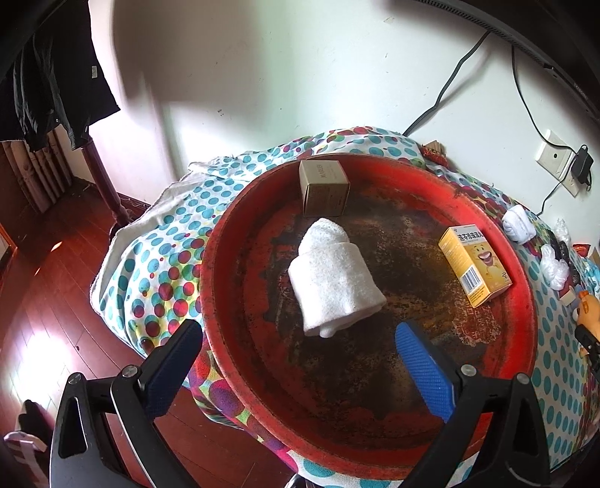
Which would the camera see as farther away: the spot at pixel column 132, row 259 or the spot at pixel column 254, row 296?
The farther one is the spot at pixel column 132, row 259.
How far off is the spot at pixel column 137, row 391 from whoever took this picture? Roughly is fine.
The spot at pixel column 137, row 391 sits about 5 cm away.
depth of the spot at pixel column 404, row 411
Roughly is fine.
Depth: 13 cm.
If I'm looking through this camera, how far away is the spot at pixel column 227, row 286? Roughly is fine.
I'd say 17 cm.
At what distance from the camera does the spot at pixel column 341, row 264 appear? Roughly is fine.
Estimated at 15 cm.
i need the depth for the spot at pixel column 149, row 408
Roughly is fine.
Close to 5 cm.
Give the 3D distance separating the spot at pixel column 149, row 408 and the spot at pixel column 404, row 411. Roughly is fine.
Just about 16 cm.
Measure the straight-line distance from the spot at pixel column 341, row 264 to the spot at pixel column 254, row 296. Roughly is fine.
The distance is about 8 cm.
